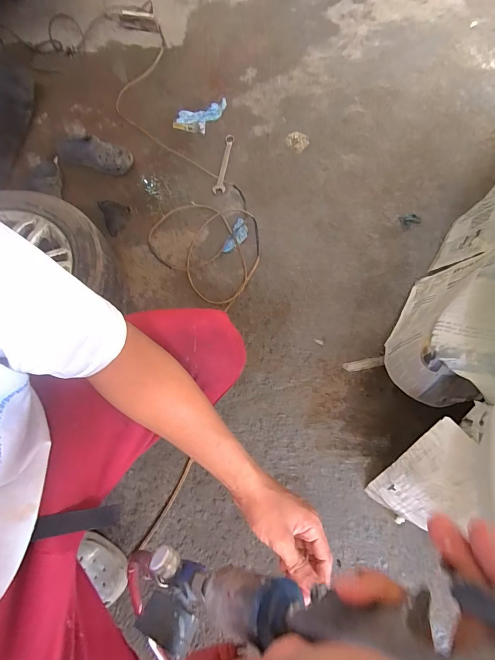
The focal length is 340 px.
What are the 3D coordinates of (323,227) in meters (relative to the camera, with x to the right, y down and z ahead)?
(0.235, -0.317, 1.036)

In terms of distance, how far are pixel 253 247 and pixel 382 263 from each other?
0.39 m

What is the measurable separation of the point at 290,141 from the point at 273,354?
0.81 m

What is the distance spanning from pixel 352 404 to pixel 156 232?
0.75 m

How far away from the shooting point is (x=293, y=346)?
0.90 metres

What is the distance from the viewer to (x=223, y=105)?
1.27 meters

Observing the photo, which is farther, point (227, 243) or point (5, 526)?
point (227, 243)

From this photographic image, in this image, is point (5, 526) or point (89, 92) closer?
point (5, 526)

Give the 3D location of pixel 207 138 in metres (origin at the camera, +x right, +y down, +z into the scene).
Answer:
(-0.145, -0.688, 1.204)

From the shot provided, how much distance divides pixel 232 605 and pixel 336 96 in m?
1.60

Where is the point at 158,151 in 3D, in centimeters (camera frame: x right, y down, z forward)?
(-31.8, -64.1, 120.5)

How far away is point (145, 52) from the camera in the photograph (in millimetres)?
1471

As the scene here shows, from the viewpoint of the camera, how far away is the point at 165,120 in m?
1.25

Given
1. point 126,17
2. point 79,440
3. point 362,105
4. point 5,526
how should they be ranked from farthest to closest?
point 126,17 > point 362,105 > point 79,440 > point 5,526

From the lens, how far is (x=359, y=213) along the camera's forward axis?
1.07 meters

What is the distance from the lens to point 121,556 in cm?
68.0

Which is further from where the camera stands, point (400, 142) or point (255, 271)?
point (400, 142)

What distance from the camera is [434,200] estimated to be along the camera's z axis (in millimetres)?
1082

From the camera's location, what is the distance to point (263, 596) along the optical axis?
18.8 cm

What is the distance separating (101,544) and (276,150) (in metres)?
1.24

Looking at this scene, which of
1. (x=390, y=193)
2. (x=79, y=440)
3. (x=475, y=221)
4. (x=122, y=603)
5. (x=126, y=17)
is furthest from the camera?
(x=126, y=17)

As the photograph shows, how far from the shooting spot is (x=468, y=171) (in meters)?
1.12

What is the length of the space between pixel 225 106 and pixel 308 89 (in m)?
0.35
